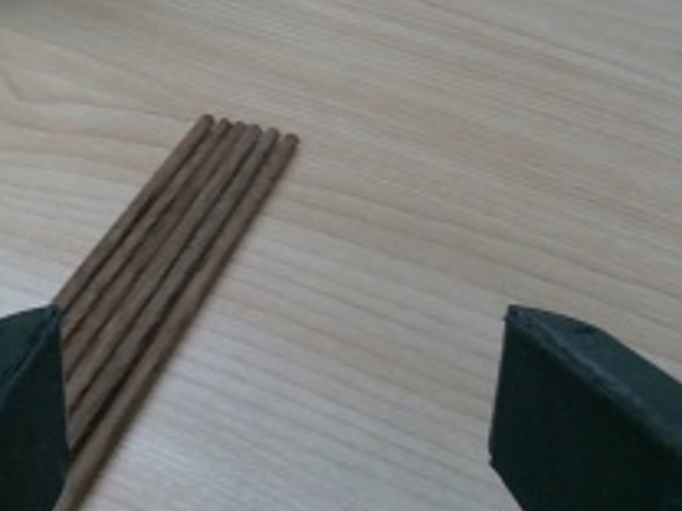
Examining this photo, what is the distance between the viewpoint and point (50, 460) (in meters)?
0.083

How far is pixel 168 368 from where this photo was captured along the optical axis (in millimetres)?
172

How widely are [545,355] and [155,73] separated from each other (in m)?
0.185

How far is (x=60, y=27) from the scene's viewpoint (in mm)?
250

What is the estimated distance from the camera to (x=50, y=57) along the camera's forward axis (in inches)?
9.45

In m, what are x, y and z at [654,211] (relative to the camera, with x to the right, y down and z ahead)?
(0.085, -0.012, 0.215)

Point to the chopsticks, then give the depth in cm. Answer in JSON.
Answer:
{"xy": [185, 244], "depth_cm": 19.1}

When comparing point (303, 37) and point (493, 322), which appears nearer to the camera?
point (493, 322)

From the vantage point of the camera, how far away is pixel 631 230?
0.210 m

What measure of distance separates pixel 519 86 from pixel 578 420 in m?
0.176

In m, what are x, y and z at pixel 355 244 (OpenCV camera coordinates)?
(0.003, -0.003, 0.201)

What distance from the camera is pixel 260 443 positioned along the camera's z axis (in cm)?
16.3

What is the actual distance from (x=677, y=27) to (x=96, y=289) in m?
0.212

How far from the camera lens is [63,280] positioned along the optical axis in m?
0.186

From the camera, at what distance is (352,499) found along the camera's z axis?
158 mm

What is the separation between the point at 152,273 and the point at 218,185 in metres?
0.035

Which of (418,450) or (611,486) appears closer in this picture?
(611,486)

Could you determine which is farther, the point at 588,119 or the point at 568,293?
the point at 588,119
